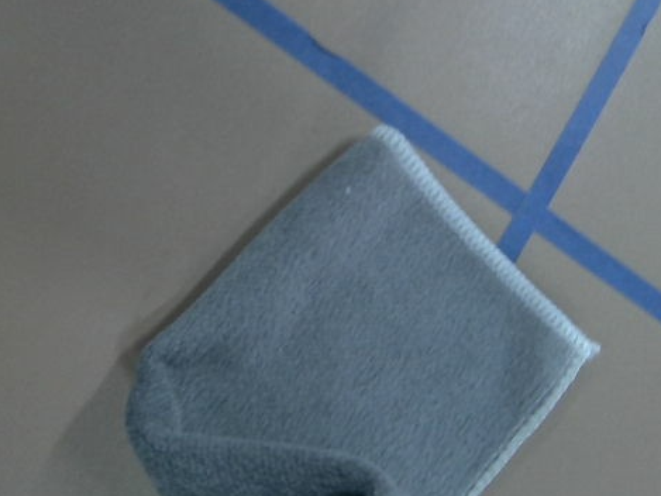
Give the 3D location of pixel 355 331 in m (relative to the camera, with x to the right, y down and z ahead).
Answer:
(0.009, 0.029, 0.226)

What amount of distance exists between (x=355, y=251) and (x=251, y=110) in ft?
0.193

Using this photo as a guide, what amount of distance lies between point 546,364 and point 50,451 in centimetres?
17.4

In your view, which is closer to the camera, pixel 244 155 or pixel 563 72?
pixel 244 155

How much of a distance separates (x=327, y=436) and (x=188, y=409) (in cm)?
4.8

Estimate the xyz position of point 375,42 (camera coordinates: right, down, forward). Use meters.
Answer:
(0.016, -0.071, 0.224)

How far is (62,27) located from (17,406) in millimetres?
119

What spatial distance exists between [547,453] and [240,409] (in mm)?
120

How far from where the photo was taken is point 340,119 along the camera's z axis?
22.3 centimetres

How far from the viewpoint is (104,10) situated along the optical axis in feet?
0.666

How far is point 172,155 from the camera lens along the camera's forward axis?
211 millimetres

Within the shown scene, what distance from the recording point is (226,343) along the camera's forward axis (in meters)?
0.215

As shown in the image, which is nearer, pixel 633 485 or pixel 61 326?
pixel 61 326

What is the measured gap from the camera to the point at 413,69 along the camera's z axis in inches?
8.96

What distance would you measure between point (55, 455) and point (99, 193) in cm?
8.5

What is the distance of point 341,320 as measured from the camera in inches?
8.82

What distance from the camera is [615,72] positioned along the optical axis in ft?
0.807

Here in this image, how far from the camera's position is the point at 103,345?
0.211m

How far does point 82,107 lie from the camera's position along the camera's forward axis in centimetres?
20.4

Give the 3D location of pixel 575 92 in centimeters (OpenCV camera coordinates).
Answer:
(9.1, -5.8, 24.3)

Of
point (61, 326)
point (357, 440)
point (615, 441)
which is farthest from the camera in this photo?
point (615, 441)

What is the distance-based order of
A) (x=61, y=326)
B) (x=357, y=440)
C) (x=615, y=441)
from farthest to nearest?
(x=615, y=441)
(x=357, y=440)
(x=61, y=326)

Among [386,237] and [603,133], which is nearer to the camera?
[386,237]
